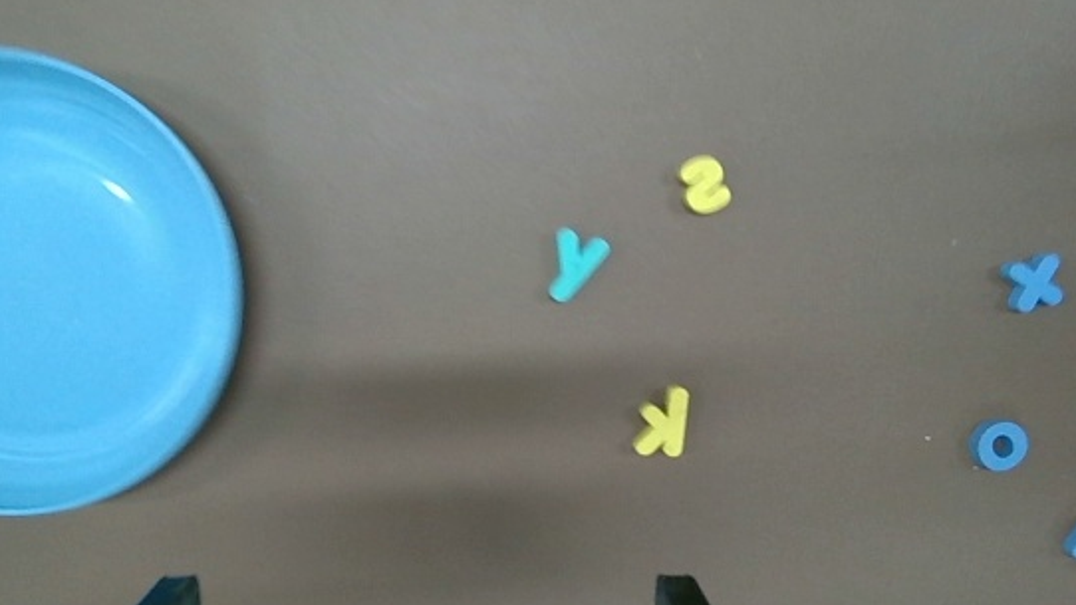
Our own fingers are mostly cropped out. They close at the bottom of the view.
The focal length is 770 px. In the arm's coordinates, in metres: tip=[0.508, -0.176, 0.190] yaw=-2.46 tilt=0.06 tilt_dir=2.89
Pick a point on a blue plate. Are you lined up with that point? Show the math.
Blue plate: pixel (42, 278)
Spot straight below the gripper: (440, 378)
Gap right in the image ≈ -0.174 m
Gap up in the image ≈ 0.052 m
Image right, in the arm's axes = (cos(yaw), sin(yaw)) = (cos(-2.46), sin(-2.46)) = (-0.777, -0.630)
Image up, in the arm's axes = (-sin(yaw), cos(yaw)) = (0.630, -0.777)
Move = gap right × image right + gap up × image up = -0.174 × (-0.777, -0.630) + 0.052 × (0.630, -0.777) = (0.168, 0.069) m
Goal = tip + move = (0.508, -0.176) + (0.168, 0.069) = (0.676, -0.107) m
Length of the move = √(0.168² + 0.069²) = 0.182 m
Lined up (within 0.02 m)? 0.182 ≥ 0.02, so no
